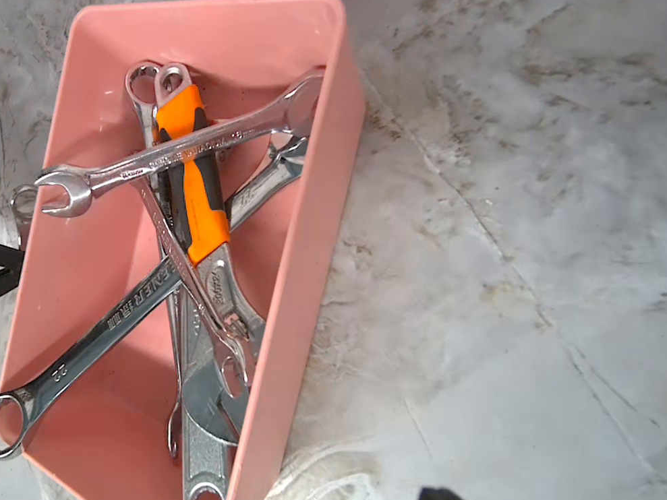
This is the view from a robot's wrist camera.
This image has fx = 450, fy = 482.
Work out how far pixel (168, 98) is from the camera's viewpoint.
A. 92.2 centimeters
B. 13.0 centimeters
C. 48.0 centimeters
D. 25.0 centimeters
D. 25.0 centimeters
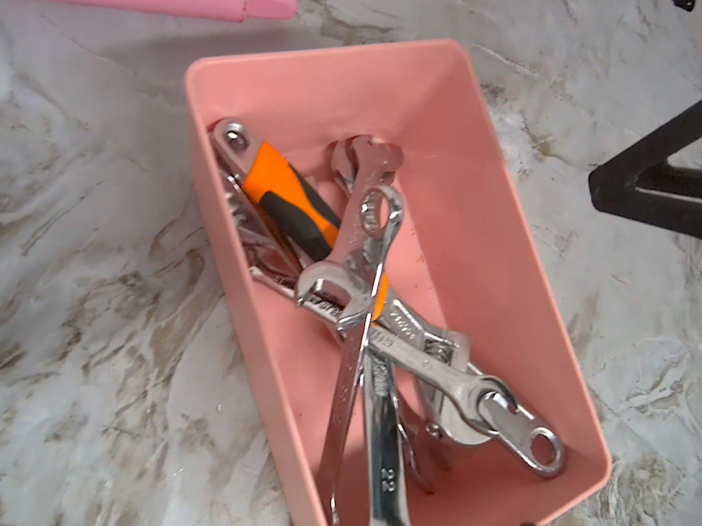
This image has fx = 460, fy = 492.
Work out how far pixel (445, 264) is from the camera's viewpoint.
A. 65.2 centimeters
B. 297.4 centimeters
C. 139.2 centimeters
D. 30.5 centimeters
D. 30.5 centimeters
